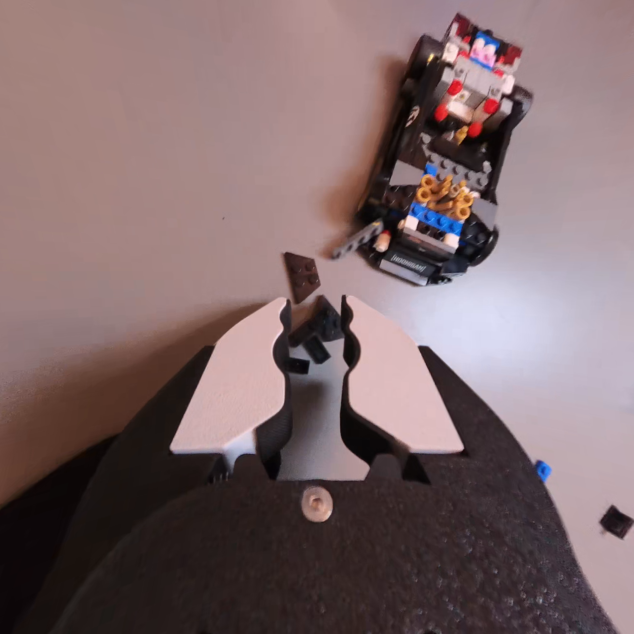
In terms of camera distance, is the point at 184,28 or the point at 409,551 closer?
the point at 409,551

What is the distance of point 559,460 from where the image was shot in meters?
0.18

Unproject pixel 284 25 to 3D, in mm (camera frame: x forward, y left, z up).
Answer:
(166, 20, 181)

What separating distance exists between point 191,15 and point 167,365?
20.3 centimetres

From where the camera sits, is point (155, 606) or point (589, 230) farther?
point (589, 230)

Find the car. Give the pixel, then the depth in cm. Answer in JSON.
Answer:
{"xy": [446, 164], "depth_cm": 14.7}

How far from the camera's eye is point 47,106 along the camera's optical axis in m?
0.14

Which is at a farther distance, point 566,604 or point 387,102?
point 387,102

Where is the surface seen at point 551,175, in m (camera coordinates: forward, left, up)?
(0.193, -0.170, 0.102)

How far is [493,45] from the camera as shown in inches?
6.46

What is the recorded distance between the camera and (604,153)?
202 mm

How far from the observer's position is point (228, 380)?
81 millimetres

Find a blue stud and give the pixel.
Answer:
(543, 470)

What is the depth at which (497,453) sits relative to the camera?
0.202ft

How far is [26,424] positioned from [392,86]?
0.930ft

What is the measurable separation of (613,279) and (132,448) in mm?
300

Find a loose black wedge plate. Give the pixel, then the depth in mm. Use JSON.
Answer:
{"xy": [301, 276], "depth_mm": 156}

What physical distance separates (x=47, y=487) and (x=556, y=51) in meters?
0.42

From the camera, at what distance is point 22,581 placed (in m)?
0.11

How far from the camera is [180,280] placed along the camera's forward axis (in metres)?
0.15
